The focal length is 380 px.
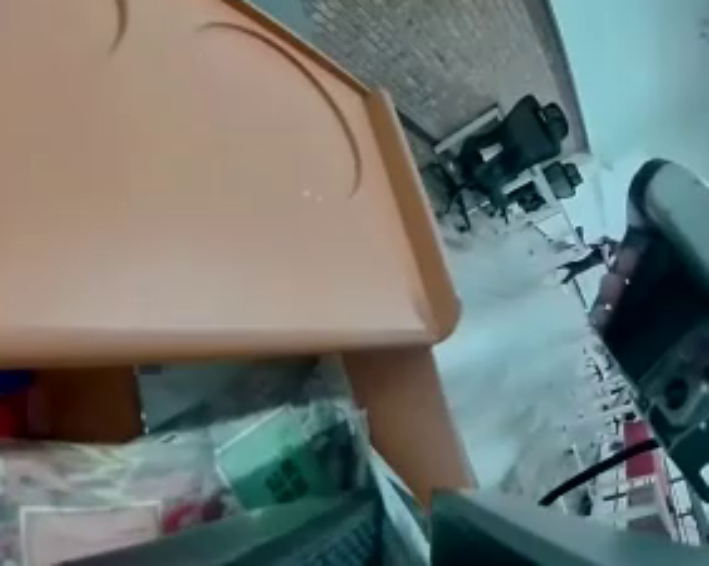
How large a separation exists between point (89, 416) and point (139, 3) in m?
0.125

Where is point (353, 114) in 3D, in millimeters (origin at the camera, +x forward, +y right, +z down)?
(175, -2, -80)

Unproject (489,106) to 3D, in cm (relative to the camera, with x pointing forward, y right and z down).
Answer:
(292.5, 109.2, -149.5)

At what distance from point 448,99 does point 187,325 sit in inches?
121.91

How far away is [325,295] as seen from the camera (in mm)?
112

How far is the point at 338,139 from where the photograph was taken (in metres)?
0.156

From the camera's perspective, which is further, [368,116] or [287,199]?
[368,116]

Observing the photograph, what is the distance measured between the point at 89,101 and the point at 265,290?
0.200ft

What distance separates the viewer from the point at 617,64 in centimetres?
245.5

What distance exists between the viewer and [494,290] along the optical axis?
292.0 centimetres

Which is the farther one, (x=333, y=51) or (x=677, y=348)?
(x=333, y=51)

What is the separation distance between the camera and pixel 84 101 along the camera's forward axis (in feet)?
0.243

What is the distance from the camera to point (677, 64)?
2.500 meters

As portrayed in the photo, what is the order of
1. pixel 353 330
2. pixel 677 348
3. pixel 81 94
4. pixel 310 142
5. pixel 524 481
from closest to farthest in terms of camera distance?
pixel 81 94 → pixel 353 330 → pixel 310 142 → pixel 677 348 → pixel 524 481

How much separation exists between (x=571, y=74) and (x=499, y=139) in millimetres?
1030

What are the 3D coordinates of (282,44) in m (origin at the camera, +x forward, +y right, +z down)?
(0.150, -0.032, -0.102)

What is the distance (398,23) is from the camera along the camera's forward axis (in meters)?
1.990

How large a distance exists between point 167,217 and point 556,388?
3.830 m

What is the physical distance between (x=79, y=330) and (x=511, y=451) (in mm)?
2433

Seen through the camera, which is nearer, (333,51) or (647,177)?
(647,177)

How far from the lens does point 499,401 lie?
7.130 feet

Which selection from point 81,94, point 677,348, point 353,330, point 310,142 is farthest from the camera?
point 677,348

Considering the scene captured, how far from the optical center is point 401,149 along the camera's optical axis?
179 mm
